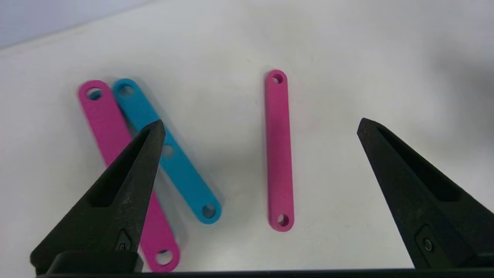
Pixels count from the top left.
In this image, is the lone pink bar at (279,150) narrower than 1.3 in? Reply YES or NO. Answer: YES
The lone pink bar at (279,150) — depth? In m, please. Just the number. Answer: 0.194
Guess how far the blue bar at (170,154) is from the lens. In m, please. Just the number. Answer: 0.174
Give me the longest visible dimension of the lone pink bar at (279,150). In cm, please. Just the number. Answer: 12.9
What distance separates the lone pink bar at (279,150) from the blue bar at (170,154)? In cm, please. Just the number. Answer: 8.2
